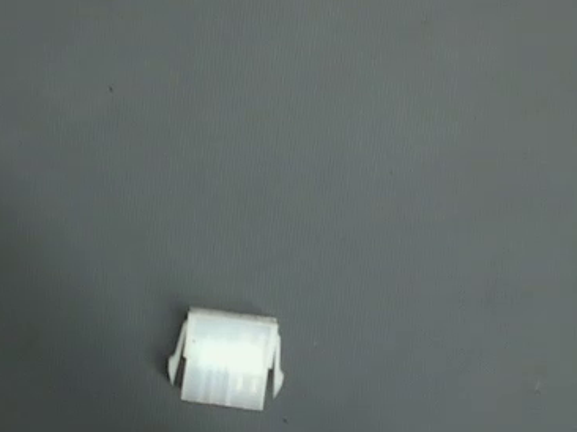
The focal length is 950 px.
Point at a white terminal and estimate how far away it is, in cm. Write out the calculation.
Location: (227, 349)
Opposite edges: (174, 352), (280, 366)
Size in the image = √((280 - 174)² + (366 - 352)²) = 107 px
True size ≈ 3.0 cm
Depth = focal length × true size / size in the image = 950 × 3.0 / 107 = 26.6 cm
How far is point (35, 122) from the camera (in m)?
0.265
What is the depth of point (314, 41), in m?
0.264
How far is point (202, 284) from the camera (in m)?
0.269
